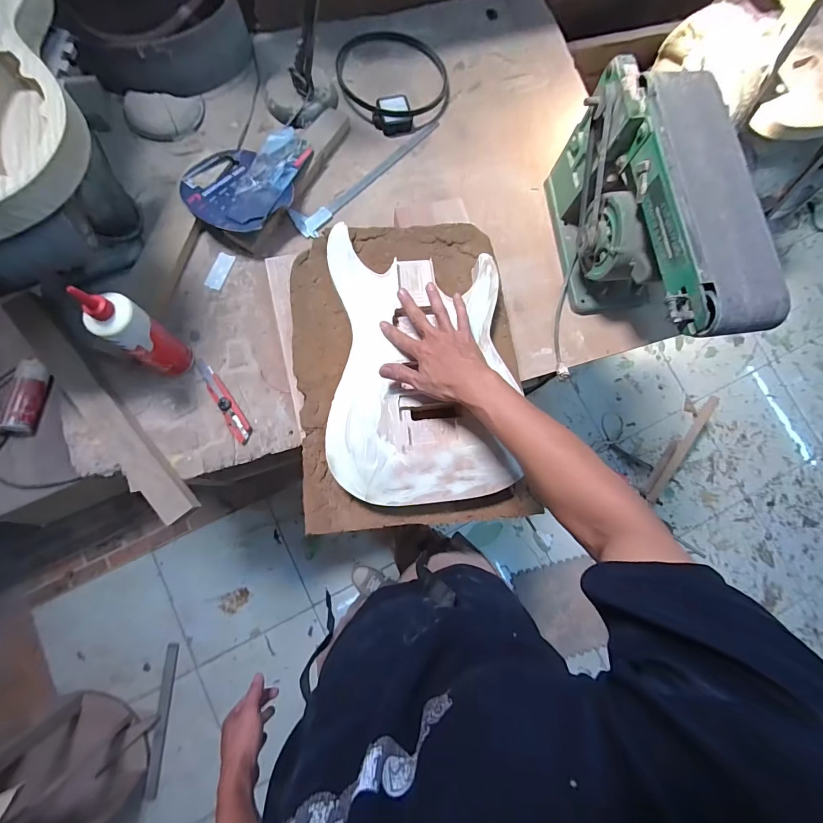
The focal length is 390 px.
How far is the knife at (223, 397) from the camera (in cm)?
69.7
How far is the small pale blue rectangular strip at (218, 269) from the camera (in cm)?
75.7
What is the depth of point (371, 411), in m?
0.567
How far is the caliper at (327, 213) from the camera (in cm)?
80.5
